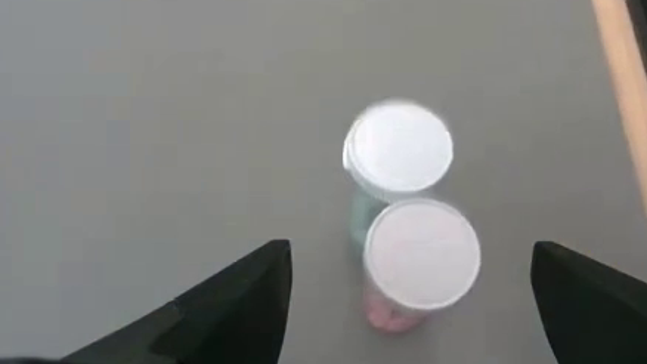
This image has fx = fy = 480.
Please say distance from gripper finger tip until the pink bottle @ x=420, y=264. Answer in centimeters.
I'd put it at 0.5cm.
